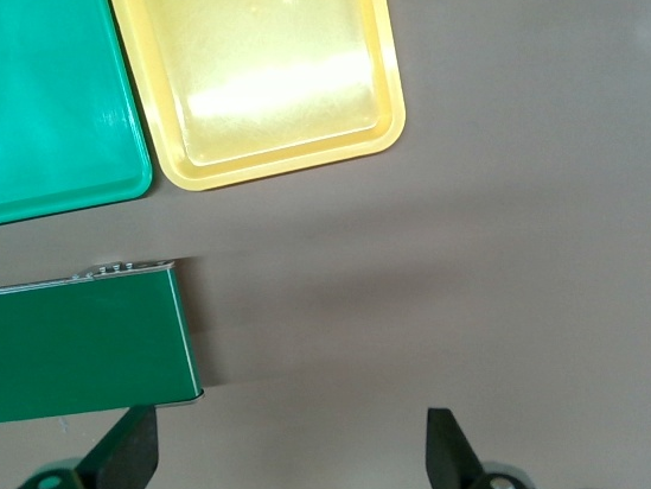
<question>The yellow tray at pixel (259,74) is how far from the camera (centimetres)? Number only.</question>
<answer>49</answer>
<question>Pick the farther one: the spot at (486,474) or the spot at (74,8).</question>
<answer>spot at (74,8)</answer>
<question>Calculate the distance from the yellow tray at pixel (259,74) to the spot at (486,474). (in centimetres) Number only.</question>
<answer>46</answer>
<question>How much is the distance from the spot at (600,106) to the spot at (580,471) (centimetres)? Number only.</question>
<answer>46</answer>
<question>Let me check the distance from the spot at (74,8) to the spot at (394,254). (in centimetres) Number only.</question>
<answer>43</answer>
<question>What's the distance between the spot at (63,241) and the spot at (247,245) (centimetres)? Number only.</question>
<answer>22</answer>
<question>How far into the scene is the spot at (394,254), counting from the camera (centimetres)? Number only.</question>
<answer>53</answer>
